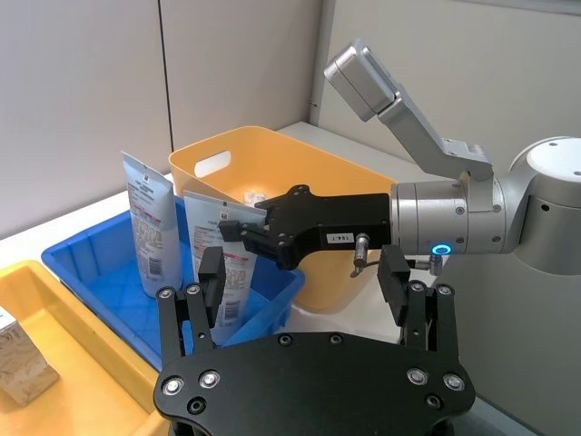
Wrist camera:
How far off is pixel 140,281 from pixel 265,154? In cm, please.

29.3 centimeters

So which is further, pixel 501,359 or pixel 546,299?

Pixel 501,359

What's the distance from my viewpoint to pixel 140,281? In cm, please.

46.5 centimeters

State how much farther from the camera pixel 42,149 is than pixel 21,362. In cm, please.

15.0 centimeters

